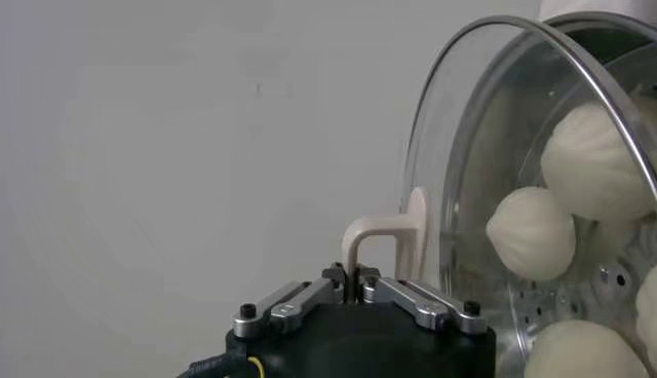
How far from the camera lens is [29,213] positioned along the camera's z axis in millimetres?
578

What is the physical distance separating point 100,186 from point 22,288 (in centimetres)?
23.5

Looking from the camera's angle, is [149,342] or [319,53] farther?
[149,342]

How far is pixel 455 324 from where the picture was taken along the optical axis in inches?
6.29

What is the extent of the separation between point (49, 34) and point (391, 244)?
64.1cm

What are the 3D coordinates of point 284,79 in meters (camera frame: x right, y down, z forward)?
(-0.066, -0.174, 0.512)

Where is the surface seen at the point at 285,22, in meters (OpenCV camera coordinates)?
(-0.063, -0.256, 0.500)

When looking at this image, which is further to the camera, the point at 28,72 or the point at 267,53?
the point at 28,72

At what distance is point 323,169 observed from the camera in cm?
52.3

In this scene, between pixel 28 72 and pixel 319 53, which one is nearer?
pixel 319 53

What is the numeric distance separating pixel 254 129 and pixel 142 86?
0.646 feet

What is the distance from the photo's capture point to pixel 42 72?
549 millimetres

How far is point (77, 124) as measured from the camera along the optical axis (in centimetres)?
55.6

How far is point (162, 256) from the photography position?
1.863ft

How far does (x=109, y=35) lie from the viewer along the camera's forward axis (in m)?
0.53

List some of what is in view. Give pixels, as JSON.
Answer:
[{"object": "white handle", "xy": [384, 224]}]

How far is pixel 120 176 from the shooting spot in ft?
1.84

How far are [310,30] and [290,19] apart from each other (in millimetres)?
35
